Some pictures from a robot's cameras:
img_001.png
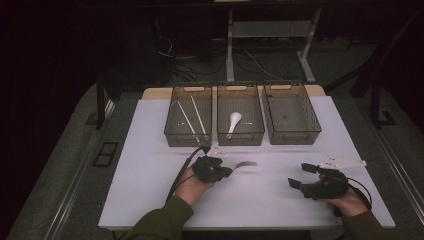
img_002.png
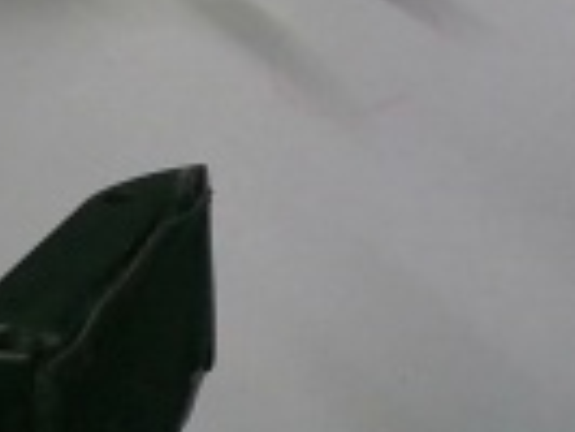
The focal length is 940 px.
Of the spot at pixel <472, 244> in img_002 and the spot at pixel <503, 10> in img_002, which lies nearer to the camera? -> The spot at pixel <472, 244> in img_002
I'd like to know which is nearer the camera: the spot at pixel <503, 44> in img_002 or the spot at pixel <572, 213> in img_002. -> The spot at pixel <572, 213> in img_002
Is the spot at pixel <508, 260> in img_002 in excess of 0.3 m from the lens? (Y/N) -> N
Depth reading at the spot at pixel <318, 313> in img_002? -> About 0.173 m
